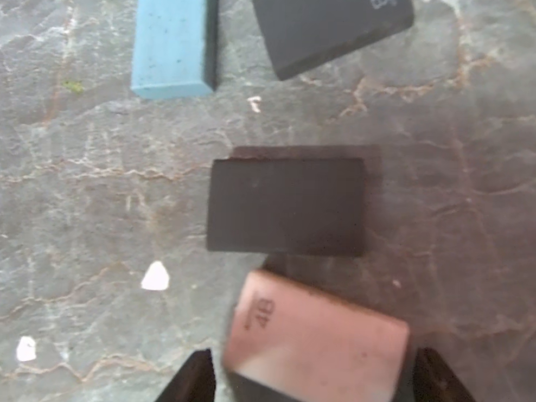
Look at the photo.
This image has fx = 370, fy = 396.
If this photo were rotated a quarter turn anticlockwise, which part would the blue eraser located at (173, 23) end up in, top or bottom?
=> Bottom
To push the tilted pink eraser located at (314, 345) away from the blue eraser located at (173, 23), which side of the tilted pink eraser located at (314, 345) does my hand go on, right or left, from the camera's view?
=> Left
